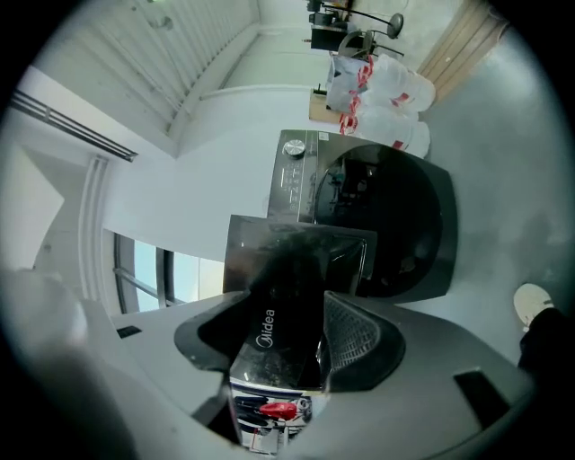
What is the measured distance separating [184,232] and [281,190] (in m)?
1.524

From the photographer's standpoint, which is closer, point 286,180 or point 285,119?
point 286,180

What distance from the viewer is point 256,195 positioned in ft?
4.411

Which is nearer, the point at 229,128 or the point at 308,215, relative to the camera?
the point at 308,215

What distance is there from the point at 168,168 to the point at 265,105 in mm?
1539

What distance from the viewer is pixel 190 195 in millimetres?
1370

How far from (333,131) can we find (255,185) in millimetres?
1104

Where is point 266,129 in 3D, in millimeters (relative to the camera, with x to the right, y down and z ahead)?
(-249, -1142, 1378)

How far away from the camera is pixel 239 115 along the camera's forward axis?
1408 mm

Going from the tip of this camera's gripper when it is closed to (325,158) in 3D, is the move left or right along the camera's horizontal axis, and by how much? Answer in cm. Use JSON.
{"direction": "right", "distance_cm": 12.6}

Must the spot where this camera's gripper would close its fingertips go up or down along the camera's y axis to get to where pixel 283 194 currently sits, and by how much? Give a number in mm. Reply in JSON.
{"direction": "up", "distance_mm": 150}

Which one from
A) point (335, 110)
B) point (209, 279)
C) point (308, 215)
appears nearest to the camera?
point (308, 215)

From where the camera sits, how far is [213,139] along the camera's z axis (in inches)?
55.07

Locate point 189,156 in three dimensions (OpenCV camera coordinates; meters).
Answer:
(-1.259, -0.906, 1.399)

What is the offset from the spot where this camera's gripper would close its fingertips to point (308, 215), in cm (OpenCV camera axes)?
(6.6, -8.8, 27.4)

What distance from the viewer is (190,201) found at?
136.6 cm

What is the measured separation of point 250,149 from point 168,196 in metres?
1.196

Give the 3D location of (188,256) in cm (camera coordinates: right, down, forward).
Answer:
(-143.6, 41.8, 168.9)

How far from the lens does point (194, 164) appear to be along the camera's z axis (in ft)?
4.556

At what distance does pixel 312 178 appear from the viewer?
0.389 m

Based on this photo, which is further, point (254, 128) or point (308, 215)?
point (254, 128)

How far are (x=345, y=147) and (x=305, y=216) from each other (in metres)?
0.273

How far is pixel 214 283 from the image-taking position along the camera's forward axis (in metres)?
1.656

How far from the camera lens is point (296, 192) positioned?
38.8cm

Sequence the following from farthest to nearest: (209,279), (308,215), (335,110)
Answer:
(209,279) → (335,110) → (308,215)

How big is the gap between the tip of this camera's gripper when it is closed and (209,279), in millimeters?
2000

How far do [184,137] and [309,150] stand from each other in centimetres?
209.5
